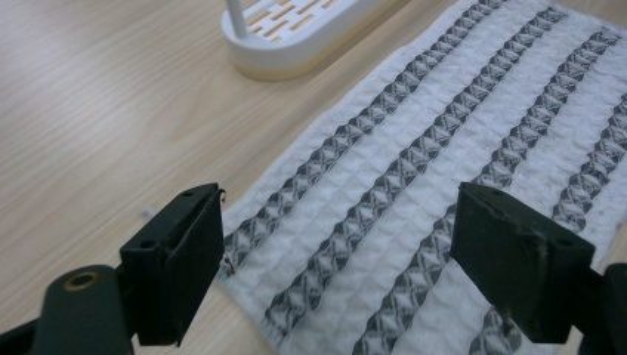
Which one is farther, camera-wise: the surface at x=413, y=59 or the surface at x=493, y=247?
the surface at x=413, y=59
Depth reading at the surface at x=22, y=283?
5.7 inches
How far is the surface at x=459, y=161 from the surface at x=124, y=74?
8.6 inches
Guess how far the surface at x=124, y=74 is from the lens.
8.5 inches
